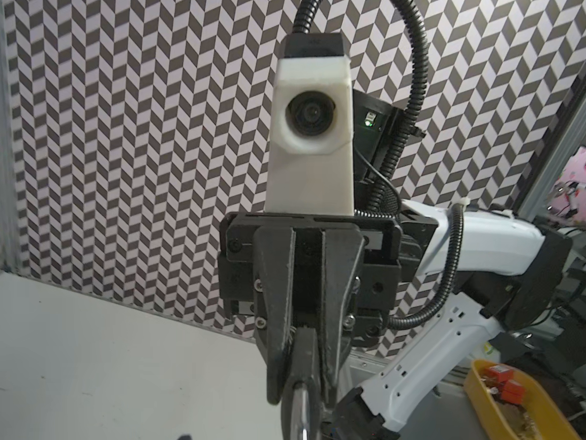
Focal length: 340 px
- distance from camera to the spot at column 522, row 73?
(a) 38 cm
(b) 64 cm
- (b) 64 cm
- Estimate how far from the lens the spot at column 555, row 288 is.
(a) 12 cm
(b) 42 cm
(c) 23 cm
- (b) 42 cm
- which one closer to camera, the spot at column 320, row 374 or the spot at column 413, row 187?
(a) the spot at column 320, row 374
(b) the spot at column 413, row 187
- (a) the spot at column 320, row 374
